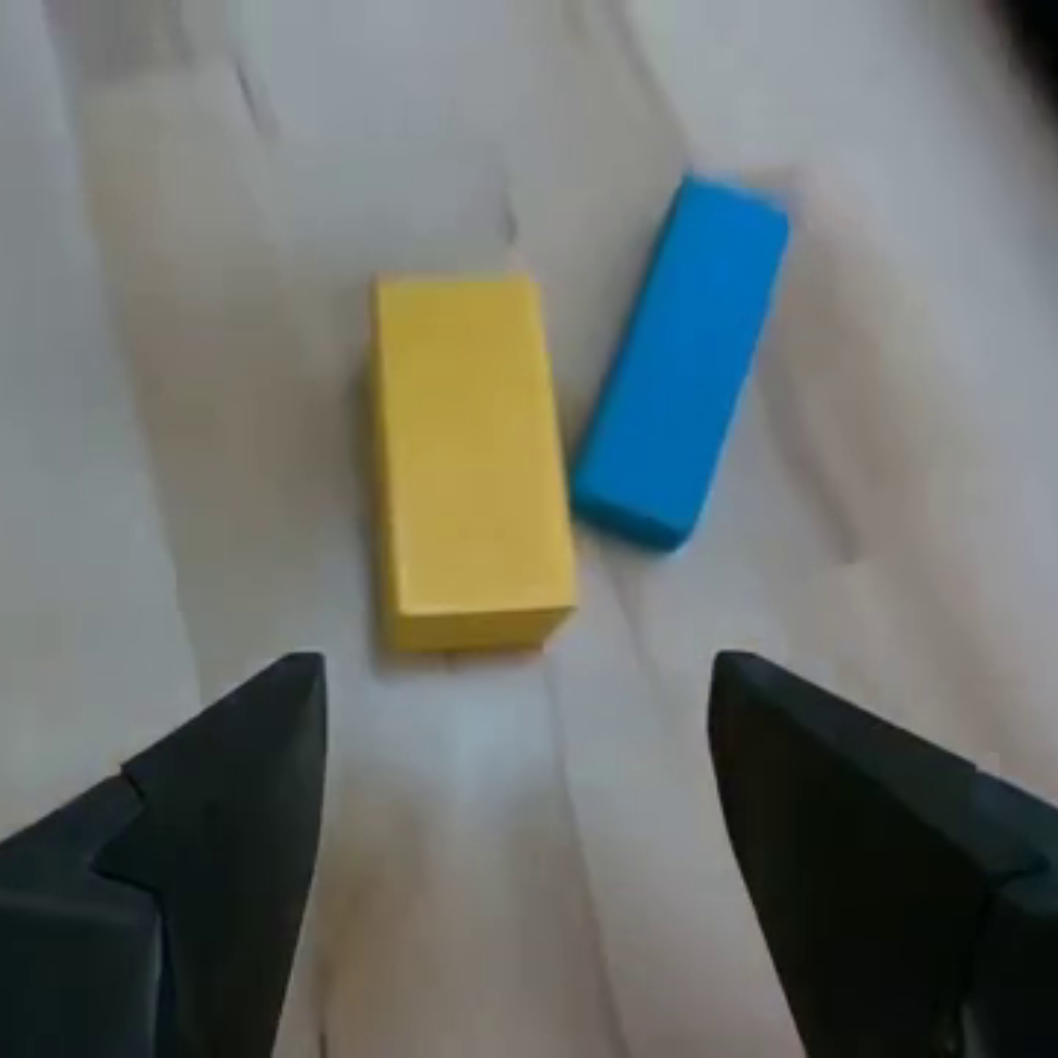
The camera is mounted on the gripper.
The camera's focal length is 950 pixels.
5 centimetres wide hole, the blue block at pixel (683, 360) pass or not yes
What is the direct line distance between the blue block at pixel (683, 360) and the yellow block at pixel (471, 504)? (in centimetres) 5.8 centimetres
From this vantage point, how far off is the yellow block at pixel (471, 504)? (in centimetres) 15.7 centimetres
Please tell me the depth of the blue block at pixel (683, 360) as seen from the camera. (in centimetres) 18.4 centimetres
